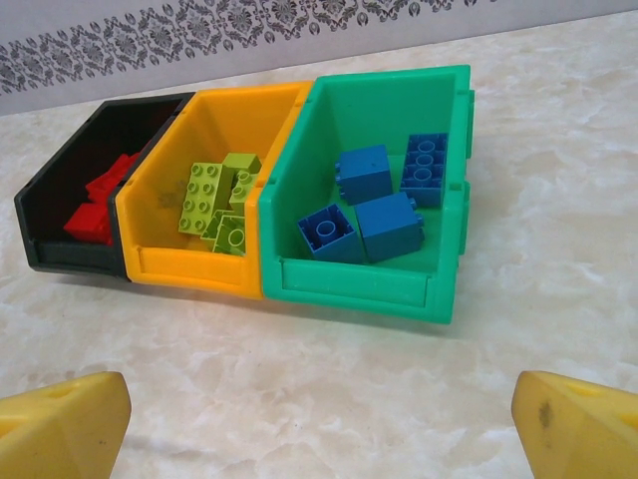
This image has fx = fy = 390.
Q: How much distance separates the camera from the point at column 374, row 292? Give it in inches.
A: Close to 9.2 inches.
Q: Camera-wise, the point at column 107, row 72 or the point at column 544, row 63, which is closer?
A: The point at column 544, row 63 is closest.
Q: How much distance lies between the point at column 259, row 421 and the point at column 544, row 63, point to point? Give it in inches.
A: Approximately 16.3 inches.
